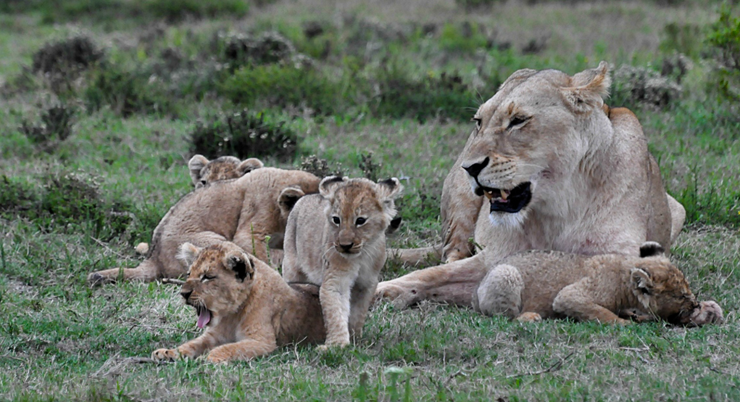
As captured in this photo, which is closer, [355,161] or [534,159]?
[534,159]

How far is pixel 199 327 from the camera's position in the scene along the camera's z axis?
34.9 feet

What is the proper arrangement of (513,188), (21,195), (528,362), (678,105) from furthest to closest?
1. (678,105)
2. (21,195)
3. (513,188)
4. (528,362)

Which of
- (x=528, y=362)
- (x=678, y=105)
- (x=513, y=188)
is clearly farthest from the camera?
(x=678, y=105)

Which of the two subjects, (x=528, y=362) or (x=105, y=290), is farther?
(x=105, y=290)

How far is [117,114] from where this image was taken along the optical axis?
2281 cm

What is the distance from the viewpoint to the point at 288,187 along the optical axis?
14086 mm

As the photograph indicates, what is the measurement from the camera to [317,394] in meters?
8.45

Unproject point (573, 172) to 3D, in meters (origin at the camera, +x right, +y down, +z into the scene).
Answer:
(1.17, -0.16, 11.39)

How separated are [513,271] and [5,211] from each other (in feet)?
20.1

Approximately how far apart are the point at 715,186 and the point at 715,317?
5533mm

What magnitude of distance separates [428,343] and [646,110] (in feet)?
40.7

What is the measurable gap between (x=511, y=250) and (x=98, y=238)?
14.2ft

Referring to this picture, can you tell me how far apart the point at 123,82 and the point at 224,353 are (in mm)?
14631

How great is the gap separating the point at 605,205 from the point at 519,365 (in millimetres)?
2385

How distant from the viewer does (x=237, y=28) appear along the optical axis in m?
33.7

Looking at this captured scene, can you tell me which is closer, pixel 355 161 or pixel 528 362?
pixel 528 362

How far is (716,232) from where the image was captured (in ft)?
49.7

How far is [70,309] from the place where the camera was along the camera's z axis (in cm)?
1198

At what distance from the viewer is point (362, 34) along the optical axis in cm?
3209

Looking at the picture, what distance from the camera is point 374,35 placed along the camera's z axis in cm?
3189

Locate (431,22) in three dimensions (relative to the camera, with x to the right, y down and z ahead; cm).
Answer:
(111, -321, 3556)

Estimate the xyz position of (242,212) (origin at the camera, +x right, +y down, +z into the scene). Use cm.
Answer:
(-93, 8, 1441)
